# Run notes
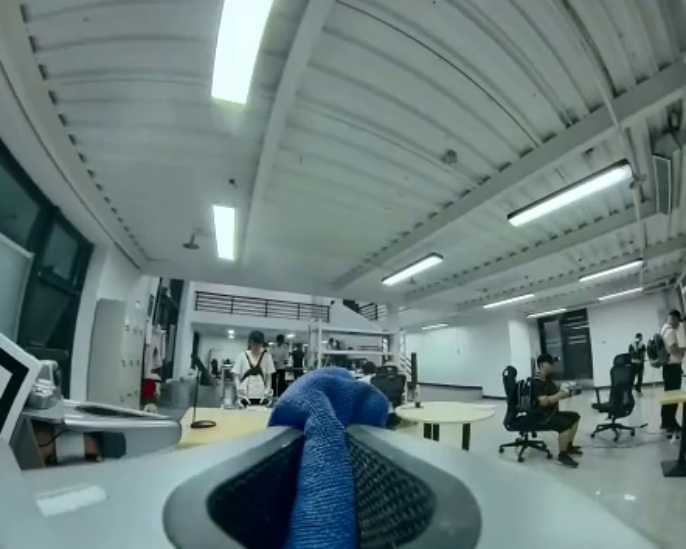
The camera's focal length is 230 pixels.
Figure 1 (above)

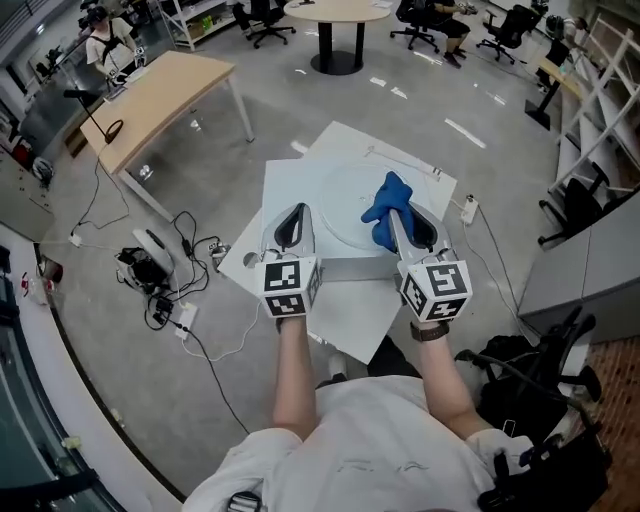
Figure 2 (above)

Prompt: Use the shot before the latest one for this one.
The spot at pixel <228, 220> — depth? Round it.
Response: 6ft.

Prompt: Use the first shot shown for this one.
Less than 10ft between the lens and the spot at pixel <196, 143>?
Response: Yep.

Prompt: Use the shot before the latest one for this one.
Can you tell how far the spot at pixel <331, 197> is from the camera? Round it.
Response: 8ft.

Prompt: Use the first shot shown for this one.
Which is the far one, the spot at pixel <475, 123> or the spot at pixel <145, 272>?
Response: The spot at pixel <145, 272>.

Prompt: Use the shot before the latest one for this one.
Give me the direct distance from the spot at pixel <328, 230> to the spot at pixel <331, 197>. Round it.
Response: 2ft.

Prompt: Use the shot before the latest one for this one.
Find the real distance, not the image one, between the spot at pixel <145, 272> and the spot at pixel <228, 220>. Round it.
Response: 9ft.

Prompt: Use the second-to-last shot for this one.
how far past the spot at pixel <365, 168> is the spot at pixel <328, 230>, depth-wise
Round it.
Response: 3ft.

